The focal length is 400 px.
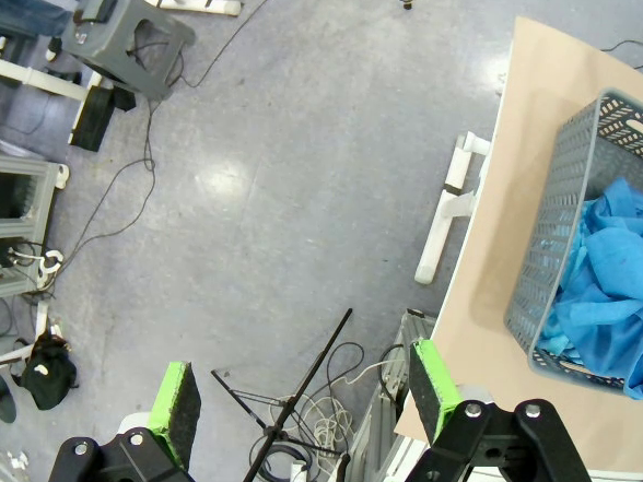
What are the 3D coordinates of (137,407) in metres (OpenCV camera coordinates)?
(-0.829, 0.756, 1.548)

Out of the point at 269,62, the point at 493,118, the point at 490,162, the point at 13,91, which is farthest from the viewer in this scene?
the point at 13,91

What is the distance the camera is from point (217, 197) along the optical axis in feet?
4.68

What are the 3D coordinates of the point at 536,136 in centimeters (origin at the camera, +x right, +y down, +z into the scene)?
(27.4, -13.3, 44.0)

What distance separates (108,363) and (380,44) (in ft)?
5.74

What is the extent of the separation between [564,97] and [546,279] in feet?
0.84

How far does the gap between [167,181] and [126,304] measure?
553mm

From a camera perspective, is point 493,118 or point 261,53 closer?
point 493,118

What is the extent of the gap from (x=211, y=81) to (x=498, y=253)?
131.0 cm

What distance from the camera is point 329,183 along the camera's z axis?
135.7 centimetres

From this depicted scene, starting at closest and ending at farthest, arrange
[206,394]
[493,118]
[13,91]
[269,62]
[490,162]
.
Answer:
[490,162], [493,118], [269,62], [206,394], [13,91]

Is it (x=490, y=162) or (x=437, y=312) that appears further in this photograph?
(x=437, y=312)

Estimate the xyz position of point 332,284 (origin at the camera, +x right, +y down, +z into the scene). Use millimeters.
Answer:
(40, 152, 1375)

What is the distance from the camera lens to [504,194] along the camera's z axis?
0.45 m

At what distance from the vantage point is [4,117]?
63.62 inches

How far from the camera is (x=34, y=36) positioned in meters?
1.55

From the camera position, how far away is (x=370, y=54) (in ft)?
4.29

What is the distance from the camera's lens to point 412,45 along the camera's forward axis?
1.28m

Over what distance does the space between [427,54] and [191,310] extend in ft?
4.29

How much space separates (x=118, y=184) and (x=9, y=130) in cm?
93.0

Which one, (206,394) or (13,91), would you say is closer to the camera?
(206,394)

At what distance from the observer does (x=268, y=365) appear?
56.36 inches

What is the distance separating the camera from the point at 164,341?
4.918ft
